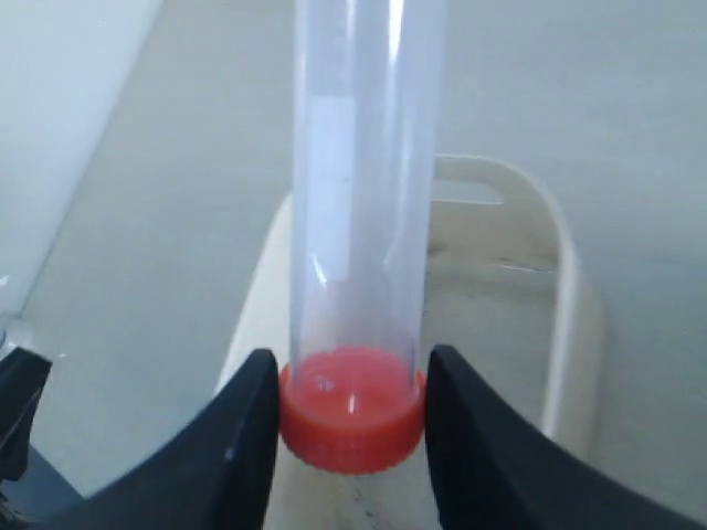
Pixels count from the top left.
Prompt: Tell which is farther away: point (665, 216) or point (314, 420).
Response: point (665, 216)

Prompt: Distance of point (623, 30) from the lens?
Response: around 41.0 cm

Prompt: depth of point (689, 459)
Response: around 29.5 cm

